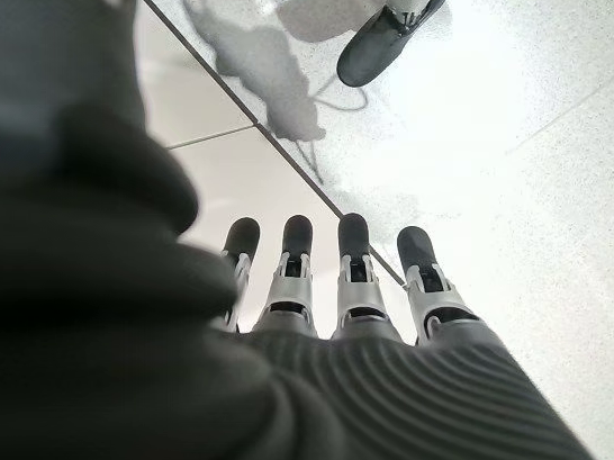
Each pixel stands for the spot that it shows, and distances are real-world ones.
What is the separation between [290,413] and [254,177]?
393 mm

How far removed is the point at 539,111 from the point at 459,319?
21.65 inches

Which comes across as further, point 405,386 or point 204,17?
point 204,17

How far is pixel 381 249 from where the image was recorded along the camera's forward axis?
0.61 m

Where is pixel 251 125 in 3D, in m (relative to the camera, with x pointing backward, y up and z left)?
(-0.520, 0.163, 0.086)

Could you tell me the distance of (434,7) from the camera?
0.47 metres

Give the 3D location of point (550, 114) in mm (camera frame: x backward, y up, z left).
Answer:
(-496, 169, -354)

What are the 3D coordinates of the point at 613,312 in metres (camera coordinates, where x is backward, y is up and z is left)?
(-0.578, -0.141, -0.524)

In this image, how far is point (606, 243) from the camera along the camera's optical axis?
542mm

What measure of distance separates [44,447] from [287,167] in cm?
50.8

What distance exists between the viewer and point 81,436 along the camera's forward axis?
41 mm

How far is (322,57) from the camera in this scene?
0.55 m

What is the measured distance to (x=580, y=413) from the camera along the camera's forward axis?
0.65 m

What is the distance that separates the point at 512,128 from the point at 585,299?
0.33 meters

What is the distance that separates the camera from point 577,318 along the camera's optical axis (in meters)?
0.59

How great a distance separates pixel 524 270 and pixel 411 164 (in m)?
0.27

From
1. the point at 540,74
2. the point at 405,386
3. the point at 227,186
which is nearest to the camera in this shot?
the point at 405,386

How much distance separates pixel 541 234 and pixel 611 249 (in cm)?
10.5

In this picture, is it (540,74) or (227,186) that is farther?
(540,74)

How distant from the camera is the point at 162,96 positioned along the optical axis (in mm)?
379

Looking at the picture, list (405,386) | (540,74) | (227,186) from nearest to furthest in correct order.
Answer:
(405,386)
(227,186)
(540,74)

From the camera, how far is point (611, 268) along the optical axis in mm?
556

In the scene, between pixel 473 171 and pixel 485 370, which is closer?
pixel 485 370
